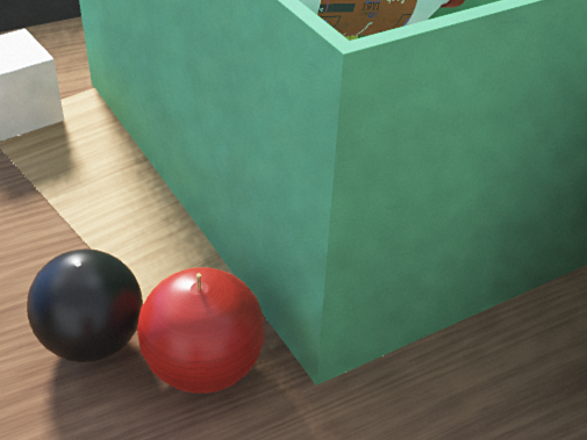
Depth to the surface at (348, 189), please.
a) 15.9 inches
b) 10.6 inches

a

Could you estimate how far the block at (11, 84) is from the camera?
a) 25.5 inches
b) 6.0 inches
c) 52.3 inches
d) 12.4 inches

a

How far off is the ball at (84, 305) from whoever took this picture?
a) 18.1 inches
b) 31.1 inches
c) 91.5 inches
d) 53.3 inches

a

